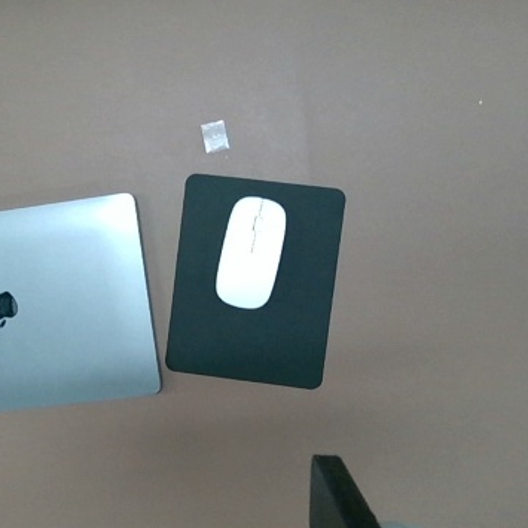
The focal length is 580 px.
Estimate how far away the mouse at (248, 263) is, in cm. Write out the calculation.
Actual size ≈ 11.2 cm
Opposite edges: (239, 306), (263, 198)
Size in pixels = √((263 − 239)² + (306 − 198)²) = 111 px
Distance = focal length × actual size ÷ size in pixels = 580 × 11.2 ÷ 111 = 58.5 cm
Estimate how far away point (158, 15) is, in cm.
58.0
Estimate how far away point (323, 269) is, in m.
0.583
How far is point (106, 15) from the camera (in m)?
0.585
